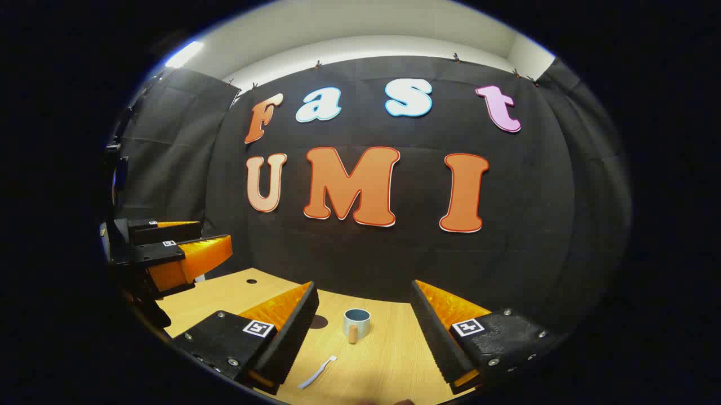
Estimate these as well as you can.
Query: Can you estimate how far point (428, 82) is from point (294, 138) (centimeters)?
Result: 68.4 centimetres
Query: What distance is point (294, 138) from the camera at (centimeters)?
Result: 75.1 centimetres
Query: How far from the camera would you say point (471, 124) is (centimeters)?
Result: 54.2 centimetres
Query: the depth at point (333, 214) (centimeters)?
Result: 71.8 centimetres
Query: Is point (325, 216) more remote from the camera than point (492, 169)? Yes or no?
Result: Yes
Query: If I'm looking through this camera, how far away is point (259, 289) (centimeters)?
Result: 65.2 centimetres
